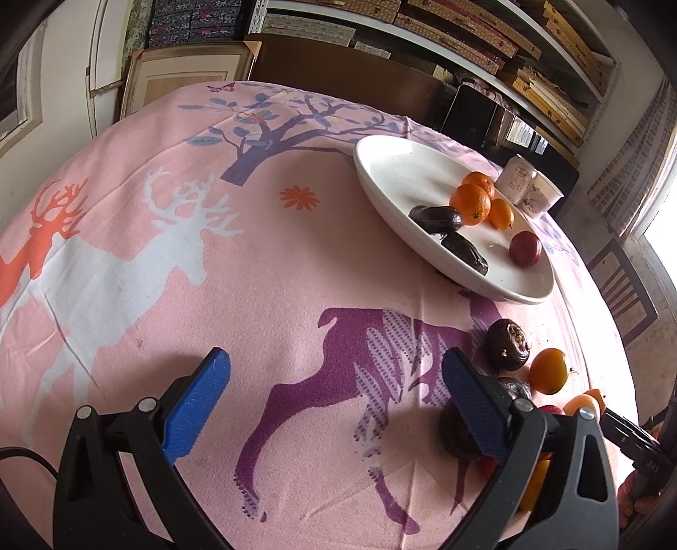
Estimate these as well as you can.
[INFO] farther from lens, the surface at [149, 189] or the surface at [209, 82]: the surface at [209, 82]
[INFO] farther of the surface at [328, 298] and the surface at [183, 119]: the surface at [183, 119]
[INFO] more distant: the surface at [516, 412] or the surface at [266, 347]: the surface at [266, 347]
